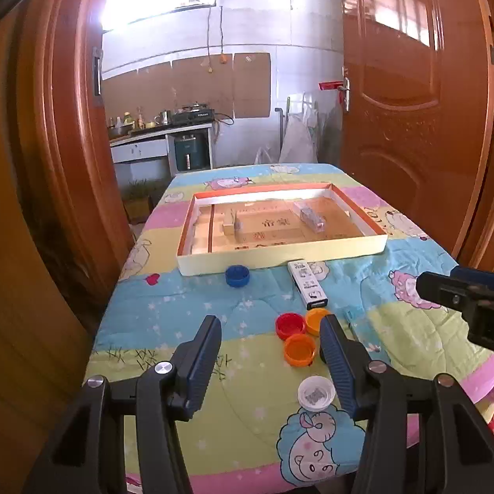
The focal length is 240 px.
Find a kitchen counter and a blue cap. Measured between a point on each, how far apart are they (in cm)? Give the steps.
Kitchen counter: pixel (165, 140), depth ~ 148.8 cm
Blue cap: pixel (237, 275), depth ~ 30.0 cm
Difference across the image ~ 115.0 cm
Depth difference = 148.8 - 30.0 = 118.8 cm
Total distance = sqrt(difference across the image**2 + depth difference**2) = sqrt(115.0**2 + 118.8**2) = 165.3 cm
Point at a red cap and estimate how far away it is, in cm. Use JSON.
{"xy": [289, 325], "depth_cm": 23.9}
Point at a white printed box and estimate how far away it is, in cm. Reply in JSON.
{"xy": [308, 284], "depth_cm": 28.2}
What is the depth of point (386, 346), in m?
0.22
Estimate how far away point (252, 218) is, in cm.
43.0
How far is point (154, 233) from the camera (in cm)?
39.4
